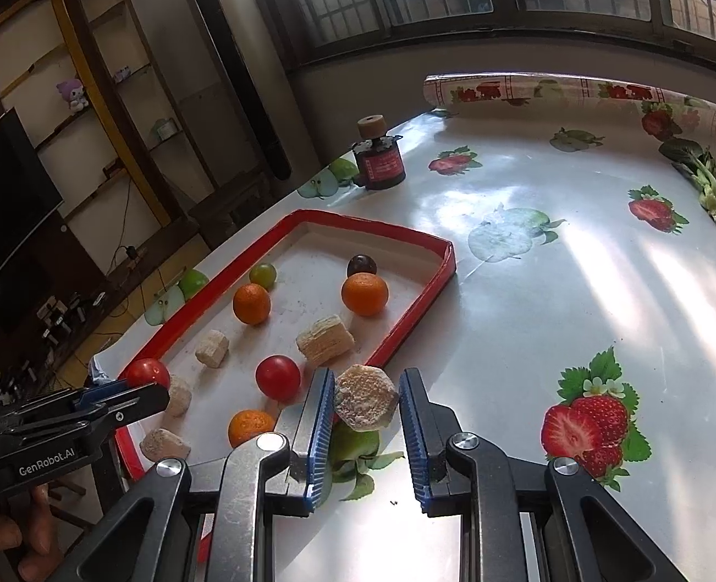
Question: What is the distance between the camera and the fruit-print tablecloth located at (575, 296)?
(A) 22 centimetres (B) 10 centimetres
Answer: (A) 22 centimetres

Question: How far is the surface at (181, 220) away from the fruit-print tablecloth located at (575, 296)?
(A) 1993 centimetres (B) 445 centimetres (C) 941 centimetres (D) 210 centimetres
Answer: (D) 210 centimetres

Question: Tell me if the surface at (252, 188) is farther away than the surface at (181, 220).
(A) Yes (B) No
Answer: (B) No

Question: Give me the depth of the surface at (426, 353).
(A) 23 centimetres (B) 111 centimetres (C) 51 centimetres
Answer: (A) 23 centimetres

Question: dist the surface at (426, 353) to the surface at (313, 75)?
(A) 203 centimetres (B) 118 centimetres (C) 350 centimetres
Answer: (A) 203 centimetres

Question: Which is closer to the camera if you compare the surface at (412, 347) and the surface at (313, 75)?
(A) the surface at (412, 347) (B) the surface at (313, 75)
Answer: (A) the surface at (412, 347)

